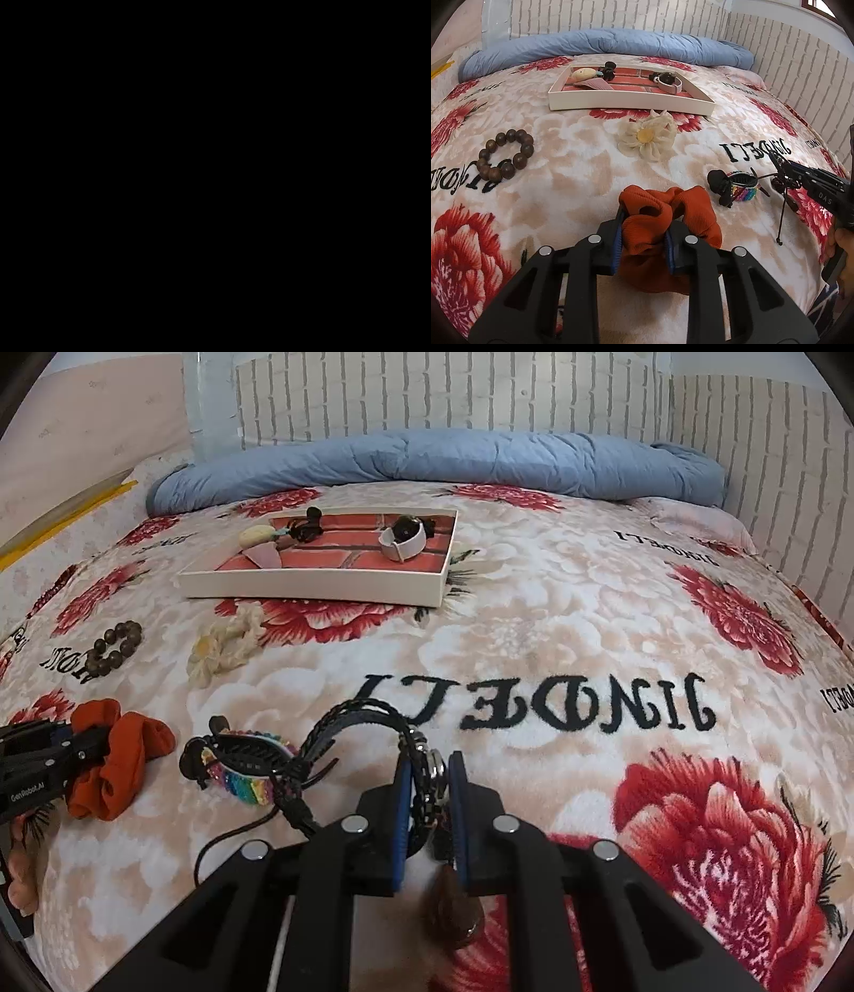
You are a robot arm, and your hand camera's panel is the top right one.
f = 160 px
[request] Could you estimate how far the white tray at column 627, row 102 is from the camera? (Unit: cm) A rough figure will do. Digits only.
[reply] 27
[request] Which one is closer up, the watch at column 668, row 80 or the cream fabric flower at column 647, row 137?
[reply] cream fabric flower
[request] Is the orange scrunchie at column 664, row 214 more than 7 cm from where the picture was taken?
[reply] yes
